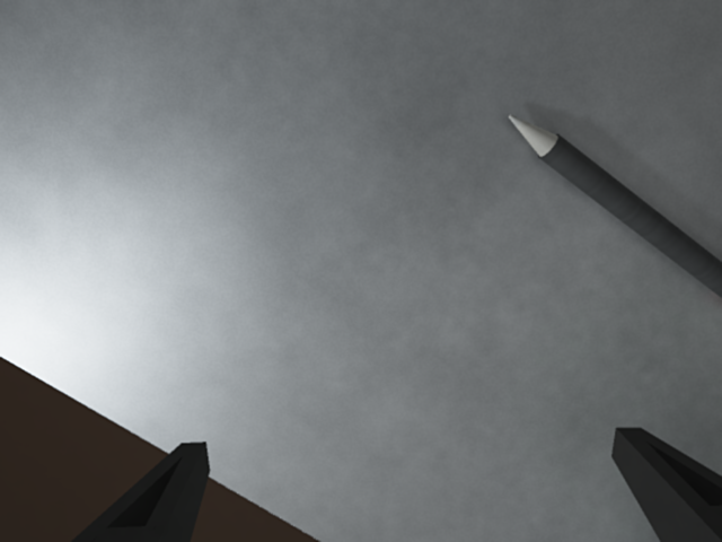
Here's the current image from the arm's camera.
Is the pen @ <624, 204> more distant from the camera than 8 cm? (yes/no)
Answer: yes
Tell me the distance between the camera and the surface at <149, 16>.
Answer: The depth is 18.0 cm.
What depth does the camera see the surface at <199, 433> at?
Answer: That's 23.1 cm.
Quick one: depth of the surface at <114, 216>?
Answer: Estimated at 20.2 cm.
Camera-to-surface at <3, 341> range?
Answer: About 22.0 cm.
